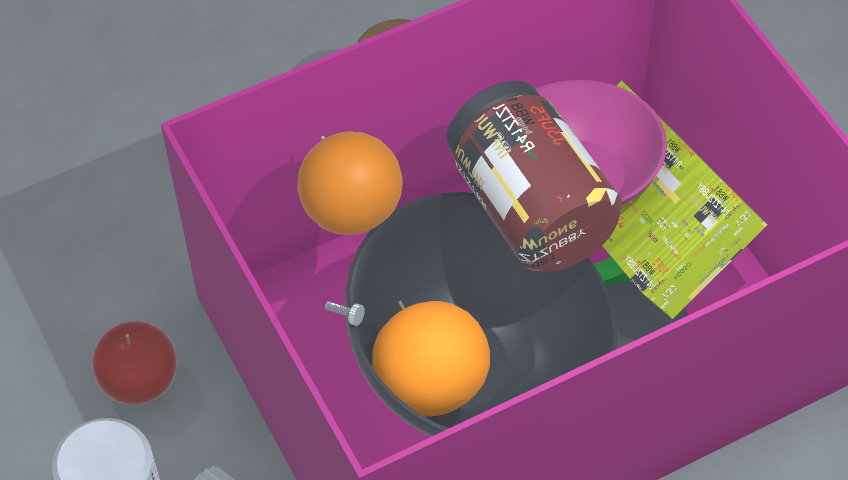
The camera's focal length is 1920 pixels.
**Question:** What's the distance from my viewpoint to the bolt at (351, 313), in metres? Roughly is fine.
**Answer:** 1.3

**Question:** Tell me the distance between the camera and the jar at (533, 176). [metres] Roughly is fine.
**Answer:** 1.3

**Question:** Find how much deeper point (133, 98) is than point (407, 249) in this image. [metres] Roughly is fine.
**Answer:** 0.2

**Question:** How far away from the viewer does point (327, 381) sit, in metres? Roughly is fine.
**Answer:** 1.4

**Question:** Point (725, 417) is it farther from camera than point (333, 48)? Return a boolean.
**Answer:** False

**Question:** Can you tell how far point (419, 367) is from the camera, in metres? Roughly is fine.
**Answer:** 1.3

**Question:** Could you tell me how far apart the bolt at (351, 313) and point (251, 33) really are, in metres? Roughly is fine.
**Answer:** 0.4

